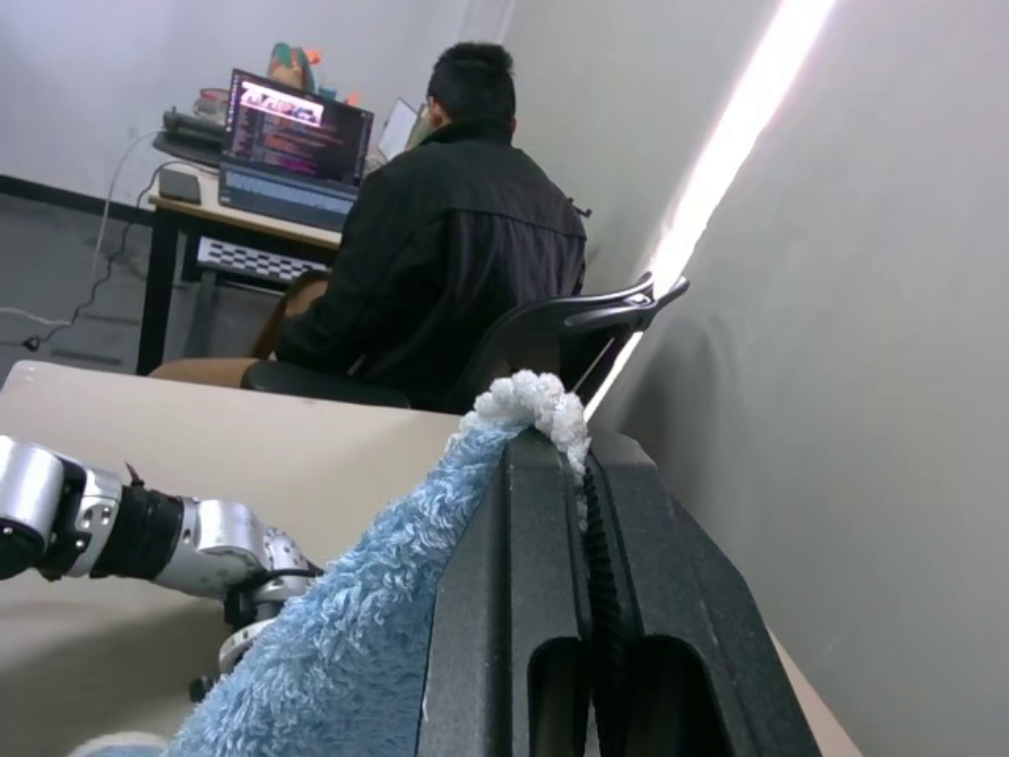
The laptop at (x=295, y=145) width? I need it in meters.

0.291

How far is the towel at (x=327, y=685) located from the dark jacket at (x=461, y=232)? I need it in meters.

0.884

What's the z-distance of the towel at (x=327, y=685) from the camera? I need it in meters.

0.089

